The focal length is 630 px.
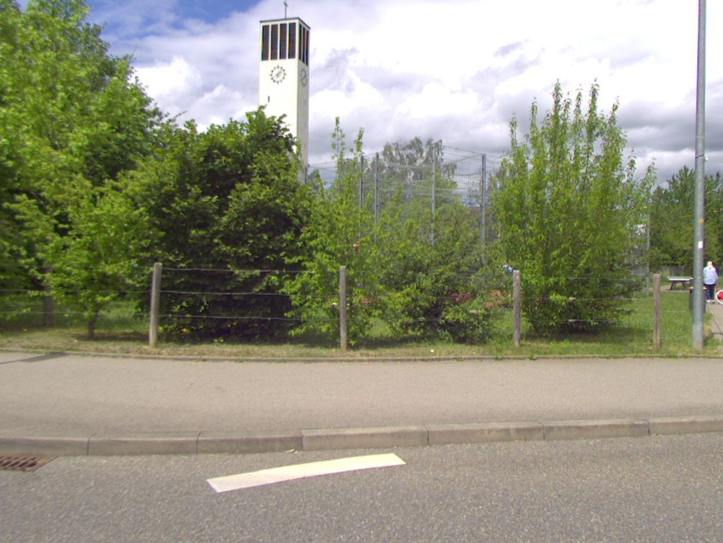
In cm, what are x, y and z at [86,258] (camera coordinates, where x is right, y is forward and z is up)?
(-381, 891, 19)

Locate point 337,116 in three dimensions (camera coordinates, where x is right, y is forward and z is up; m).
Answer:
(-0.31, 8.39, 1.99)

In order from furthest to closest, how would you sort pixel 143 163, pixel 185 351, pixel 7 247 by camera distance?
1. pixel 7 247
2. pixel 143 163
3. pixel 185 351

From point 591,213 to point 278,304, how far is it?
16.1 ft

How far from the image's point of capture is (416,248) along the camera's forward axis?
9504 millimetres

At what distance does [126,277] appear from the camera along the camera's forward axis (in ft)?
27.9

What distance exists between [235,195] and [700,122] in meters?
6.90

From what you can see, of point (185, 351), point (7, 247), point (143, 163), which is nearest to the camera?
point (185, 351)

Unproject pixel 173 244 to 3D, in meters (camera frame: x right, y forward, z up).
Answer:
(-2.76, 9.41, 0.39)

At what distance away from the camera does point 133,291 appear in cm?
887

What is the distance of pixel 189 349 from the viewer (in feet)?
26.3

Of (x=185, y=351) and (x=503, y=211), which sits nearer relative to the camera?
(x=185, y=351)

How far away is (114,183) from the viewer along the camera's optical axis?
8.42 m

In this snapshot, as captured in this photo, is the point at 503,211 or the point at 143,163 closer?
the point at 143,163

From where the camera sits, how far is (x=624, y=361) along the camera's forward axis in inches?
319

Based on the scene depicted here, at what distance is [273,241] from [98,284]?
2.64 meters

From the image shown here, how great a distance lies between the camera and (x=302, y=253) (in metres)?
8.83

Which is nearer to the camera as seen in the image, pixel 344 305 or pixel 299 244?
pixel 344 305

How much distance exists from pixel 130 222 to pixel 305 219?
99.3 inches

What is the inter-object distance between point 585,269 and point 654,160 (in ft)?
6.08

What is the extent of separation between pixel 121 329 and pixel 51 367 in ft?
11.4

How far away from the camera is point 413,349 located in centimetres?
831

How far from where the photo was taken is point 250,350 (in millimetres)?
8031
